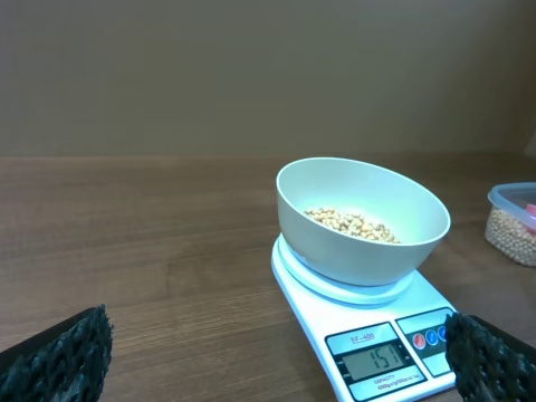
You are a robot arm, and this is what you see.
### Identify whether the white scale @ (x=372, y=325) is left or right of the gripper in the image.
right

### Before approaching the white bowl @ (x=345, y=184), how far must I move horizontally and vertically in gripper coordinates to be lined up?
right by 67 millimeters, then down by 96 millimeters

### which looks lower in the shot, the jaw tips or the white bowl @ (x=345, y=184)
the jaw tips

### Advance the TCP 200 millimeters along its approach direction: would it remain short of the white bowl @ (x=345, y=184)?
yep

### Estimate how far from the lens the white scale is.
311 millimeters

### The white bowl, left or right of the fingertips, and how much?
right by 67 millimeters

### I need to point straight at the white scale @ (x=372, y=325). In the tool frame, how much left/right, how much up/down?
right by 73 millimeters, then down by 160 millimeters

